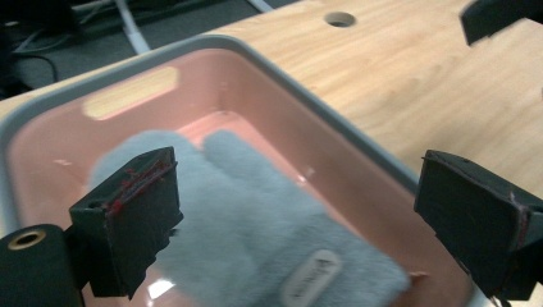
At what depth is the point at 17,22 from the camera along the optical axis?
57.33 inches

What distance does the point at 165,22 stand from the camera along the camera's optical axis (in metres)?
1.546

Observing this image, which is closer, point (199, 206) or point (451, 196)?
point (451, 196)

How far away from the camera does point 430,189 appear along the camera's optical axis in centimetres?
8.7

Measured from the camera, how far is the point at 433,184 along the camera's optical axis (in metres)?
0.085

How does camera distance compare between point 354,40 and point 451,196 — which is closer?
point 451,196

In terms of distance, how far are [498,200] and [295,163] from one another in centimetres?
19.8

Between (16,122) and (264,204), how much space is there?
184 millimetres

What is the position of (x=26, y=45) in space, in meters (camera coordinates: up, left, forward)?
(0.577, 1.303, 1.467)

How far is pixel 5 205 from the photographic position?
15.9 centimetres

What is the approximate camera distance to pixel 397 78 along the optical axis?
13.92 inches

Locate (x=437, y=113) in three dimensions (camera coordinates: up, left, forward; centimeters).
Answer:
(4.6, -18.9, 31.6)

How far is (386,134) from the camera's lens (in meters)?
0.297

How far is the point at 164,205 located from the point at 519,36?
1.812 ft

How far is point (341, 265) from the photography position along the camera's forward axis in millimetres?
148

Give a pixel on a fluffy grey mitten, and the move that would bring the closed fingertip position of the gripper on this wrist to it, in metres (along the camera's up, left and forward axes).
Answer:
(256, 216), offset (-0.032, 0.019, 0.062)

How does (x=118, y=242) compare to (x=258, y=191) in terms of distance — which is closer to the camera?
(x=118, y=242)

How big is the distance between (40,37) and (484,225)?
206.9cm
